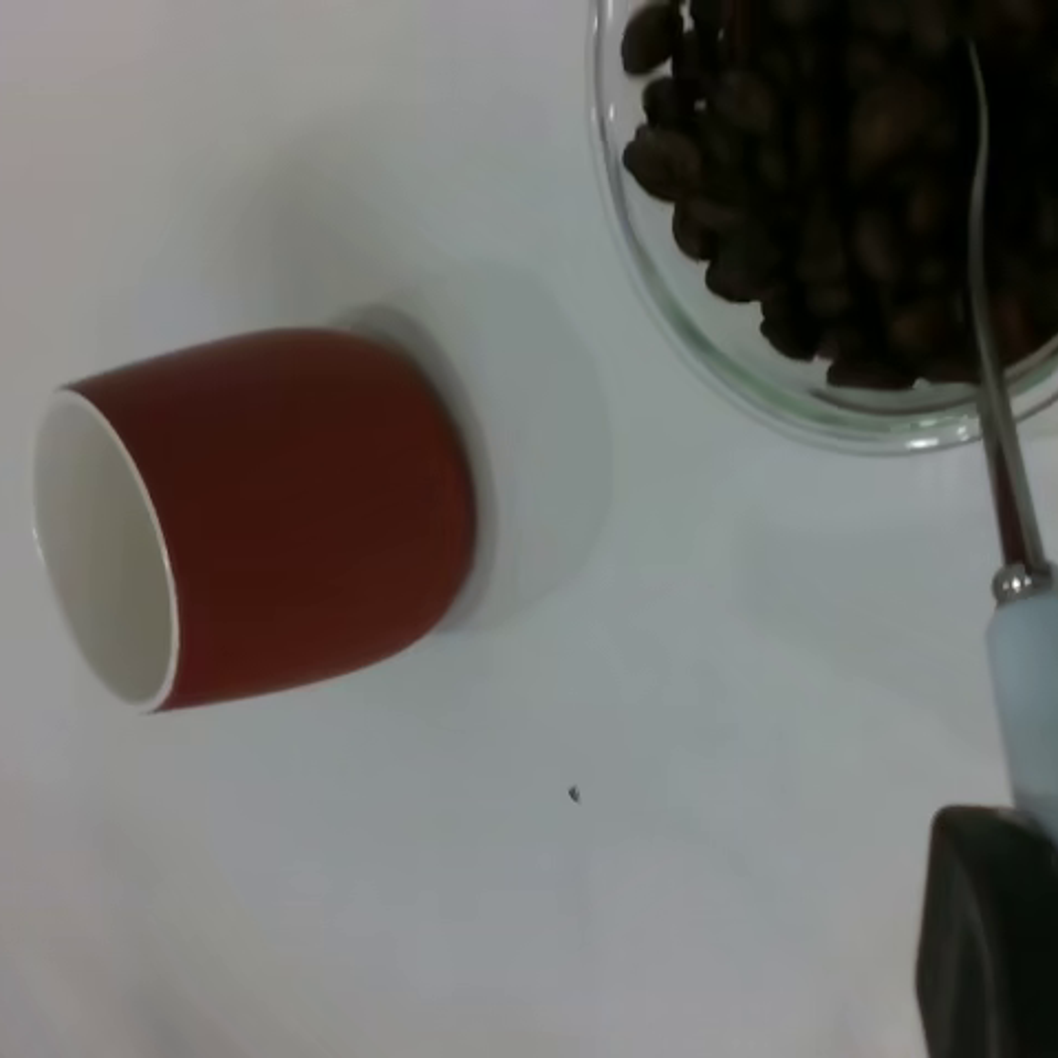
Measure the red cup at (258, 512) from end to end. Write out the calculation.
Physical size ≈ 11.2 cm
Opposite edges: (46, 566), (465, 461)
Size in pixels = √((465 − 46)² + (566 − 461)²) = 432 px
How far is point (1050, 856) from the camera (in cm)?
11.2
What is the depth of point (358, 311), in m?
0.370
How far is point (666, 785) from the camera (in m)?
0.323
